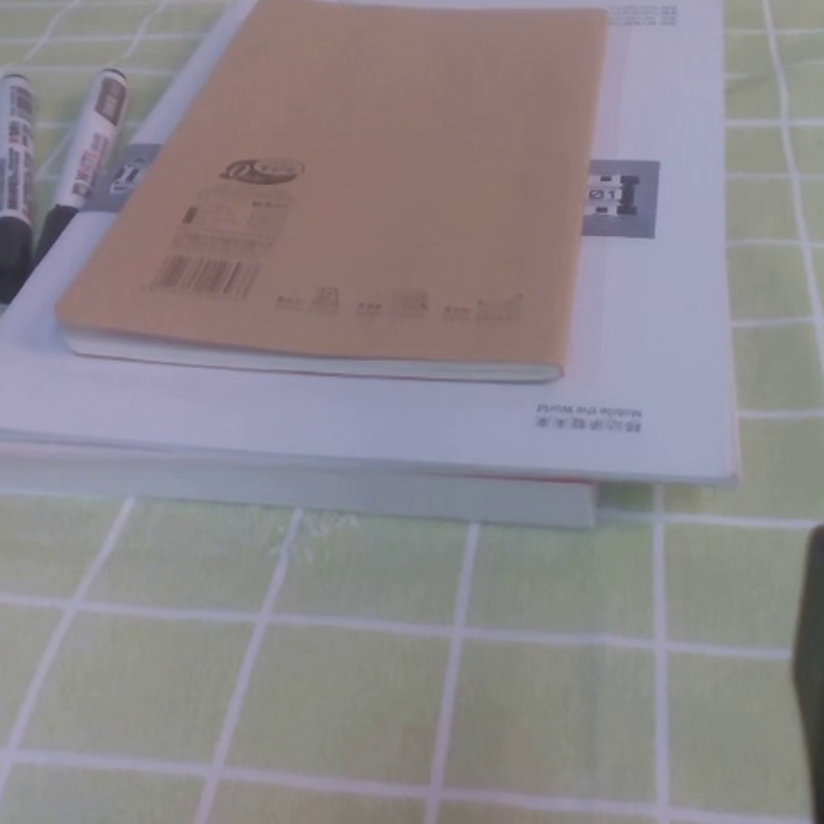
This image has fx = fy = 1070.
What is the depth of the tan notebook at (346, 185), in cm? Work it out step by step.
Physical size ≈ 14.3 cm
Edges: (146, 175), (585, 197)
Size in the image = √((585 − 146)² + (197 − 175)²) = 440 px
Distance = focal length × physical size ÷ size in the image = 1070 × 14.3 ÷ 440 = 34.8 cm
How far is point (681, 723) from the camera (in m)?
0.234
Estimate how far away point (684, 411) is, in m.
0.275
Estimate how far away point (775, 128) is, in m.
0.410
